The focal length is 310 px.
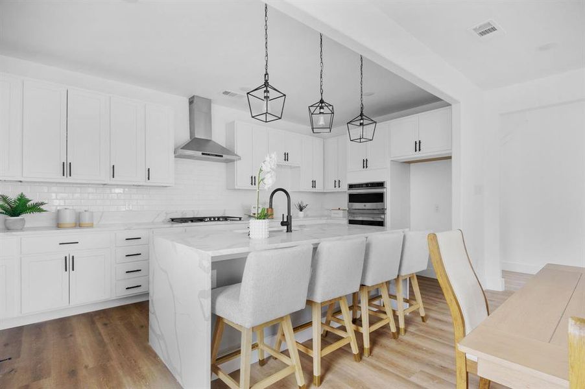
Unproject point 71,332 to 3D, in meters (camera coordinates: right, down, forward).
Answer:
(-2.03, 1.27, 2.83)

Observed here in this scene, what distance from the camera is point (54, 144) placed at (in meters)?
3.35

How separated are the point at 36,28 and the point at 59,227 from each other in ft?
6.49

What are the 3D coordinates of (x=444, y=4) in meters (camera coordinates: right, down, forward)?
(1.20, -1.50, 2.43)

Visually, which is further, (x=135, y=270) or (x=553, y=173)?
(x=553, y=173)

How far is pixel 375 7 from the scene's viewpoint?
248cm

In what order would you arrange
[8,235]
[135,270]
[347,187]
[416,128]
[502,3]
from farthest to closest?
1. [347,187]
2. [416,128]
3. [135,270]
4. [8,235]
5. [502,3]

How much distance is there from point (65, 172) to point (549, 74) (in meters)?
5.73

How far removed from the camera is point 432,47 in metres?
3.15

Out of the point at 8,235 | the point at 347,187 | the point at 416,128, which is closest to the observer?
the point at 8,235

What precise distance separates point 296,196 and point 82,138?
12.1 feet

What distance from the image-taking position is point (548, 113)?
16.1 feet

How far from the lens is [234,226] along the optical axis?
4.40 metres

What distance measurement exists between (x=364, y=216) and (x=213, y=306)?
3700 millimetres

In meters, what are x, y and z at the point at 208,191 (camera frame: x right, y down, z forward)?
(-1.33, -0.05, 4.88)

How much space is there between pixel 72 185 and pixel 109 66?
4.83ft

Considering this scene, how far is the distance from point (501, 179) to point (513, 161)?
344mm

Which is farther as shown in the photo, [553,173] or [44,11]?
[553,173]

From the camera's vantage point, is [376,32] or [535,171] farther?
[535,171]

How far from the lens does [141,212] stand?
4184 mm

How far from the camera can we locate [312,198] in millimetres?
6434

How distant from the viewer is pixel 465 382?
1391mm

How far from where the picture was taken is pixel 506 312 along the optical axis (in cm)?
116
